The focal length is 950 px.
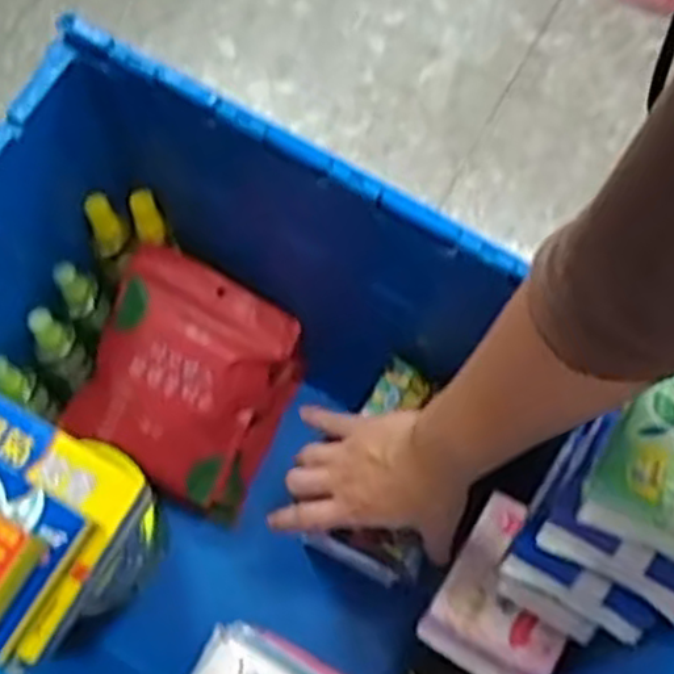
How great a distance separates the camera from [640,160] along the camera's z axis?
0.381 m

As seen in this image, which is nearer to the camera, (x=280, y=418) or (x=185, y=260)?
(x=185, y=260)

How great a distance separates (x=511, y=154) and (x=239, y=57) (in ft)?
1.721

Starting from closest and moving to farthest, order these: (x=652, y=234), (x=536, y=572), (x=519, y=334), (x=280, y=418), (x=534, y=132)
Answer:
(x=652, y=234) < (x=519, y=334) < (x=536, y=572) < (x=280, y=418) < (x=534, y=132)

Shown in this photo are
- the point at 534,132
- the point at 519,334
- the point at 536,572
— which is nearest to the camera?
the point at 519,334

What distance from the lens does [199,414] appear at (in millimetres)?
837

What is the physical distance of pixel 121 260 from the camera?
2.804 feet

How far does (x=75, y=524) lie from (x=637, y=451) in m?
0.339

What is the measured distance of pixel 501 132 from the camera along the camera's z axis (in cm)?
174.5

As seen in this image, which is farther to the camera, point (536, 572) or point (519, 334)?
point (536, 572)

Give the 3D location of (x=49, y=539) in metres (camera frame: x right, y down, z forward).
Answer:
(-0.179, 0.125, 0.568)

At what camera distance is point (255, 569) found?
91.8 cm

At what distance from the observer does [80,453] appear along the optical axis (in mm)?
624

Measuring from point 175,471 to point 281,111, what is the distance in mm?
1017

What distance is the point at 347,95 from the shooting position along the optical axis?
175.9 centimetres

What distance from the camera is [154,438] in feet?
2.745

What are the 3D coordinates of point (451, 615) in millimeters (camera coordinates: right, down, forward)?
(90, 221, 739)

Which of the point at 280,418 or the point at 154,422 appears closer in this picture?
the point at 154,422

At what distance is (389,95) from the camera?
1766mm

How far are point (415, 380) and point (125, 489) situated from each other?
273 mm

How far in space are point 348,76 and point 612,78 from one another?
47.8 centimetres

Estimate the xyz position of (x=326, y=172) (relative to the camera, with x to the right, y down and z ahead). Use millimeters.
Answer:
(-8, -109, 665)

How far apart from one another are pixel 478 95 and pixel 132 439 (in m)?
1.153
